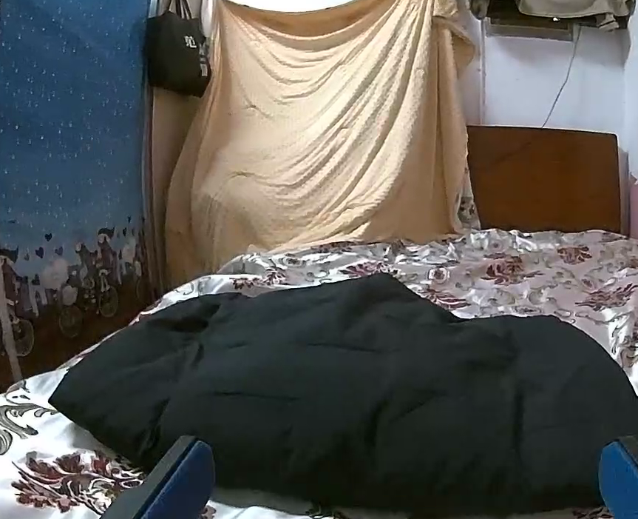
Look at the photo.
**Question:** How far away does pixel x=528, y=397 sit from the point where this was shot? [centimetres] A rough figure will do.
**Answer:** 32 centimetres, roughly.

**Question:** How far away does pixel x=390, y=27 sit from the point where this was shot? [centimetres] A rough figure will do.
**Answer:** 184 centimetres, roughly.

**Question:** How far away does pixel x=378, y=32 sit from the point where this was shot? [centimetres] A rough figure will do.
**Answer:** 185 centimetres, roughly.

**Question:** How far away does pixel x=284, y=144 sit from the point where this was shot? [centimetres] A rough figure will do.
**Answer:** 174 centimetres, roughly.

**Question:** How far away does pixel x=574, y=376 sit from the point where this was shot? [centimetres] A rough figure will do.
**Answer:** 33 centimetres, roughly.

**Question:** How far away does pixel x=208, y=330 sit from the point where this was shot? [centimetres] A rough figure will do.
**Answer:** 48 centimetres, roughly.

